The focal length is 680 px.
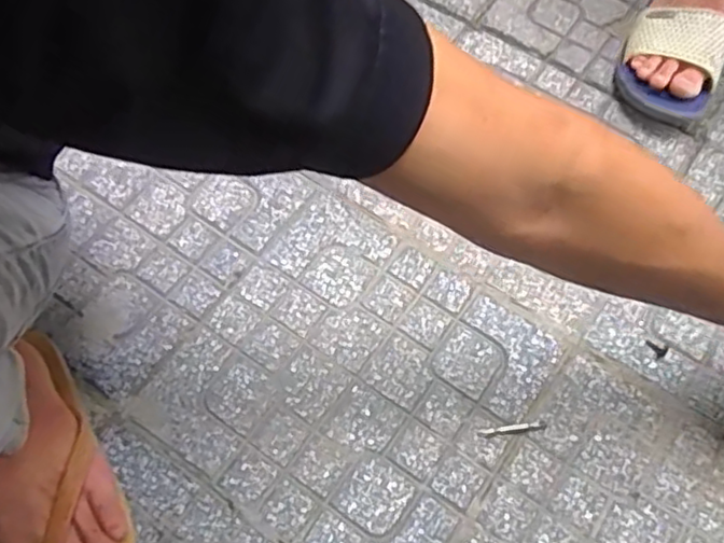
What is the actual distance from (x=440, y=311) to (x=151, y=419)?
28.3 cm

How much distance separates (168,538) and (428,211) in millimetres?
394

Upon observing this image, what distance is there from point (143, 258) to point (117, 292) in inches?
1.70

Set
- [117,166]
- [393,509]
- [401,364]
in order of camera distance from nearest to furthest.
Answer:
[393,509], [401,364], [117,166]

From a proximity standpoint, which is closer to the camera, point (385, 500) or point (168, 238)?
point (385, 500)

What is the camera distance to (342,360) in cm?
63.3

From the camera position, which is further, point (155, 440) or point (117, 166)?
point (117, 166)

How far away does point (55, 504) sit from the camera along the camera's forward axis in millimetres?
521

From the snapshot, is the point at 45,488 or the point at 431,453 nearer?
the point at 45,488

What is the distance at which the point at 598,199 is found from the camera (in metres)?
0.323

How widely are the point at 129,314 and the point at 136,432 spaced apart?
0.374 ft

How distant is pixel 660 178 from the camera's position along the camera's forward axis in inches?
13.25

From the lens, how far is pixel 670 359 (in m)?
0.638

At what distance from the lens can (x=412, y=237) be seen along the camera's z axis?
69.3 cm

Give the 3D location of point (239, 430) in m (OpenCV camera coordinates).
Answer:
(-0.108, 0.141, 0.603)

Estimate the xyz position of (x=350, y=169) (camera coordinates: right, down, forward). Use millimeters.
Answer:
(-4, -40, 271)

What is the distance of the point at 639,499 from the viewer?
0.581 m

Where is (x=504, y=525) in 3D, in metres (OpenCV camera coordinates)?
(0.119, 0.212, 0.570)

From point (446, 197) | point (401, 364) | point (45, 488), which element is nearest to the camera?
point (446, 197)

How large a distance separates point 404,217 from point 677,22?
0.377 m

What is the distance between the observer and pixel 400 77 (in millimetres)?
244

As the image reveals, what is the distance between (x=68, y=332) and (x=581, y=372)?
1.571ft

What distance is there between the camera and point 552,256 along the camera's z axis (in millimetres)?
354
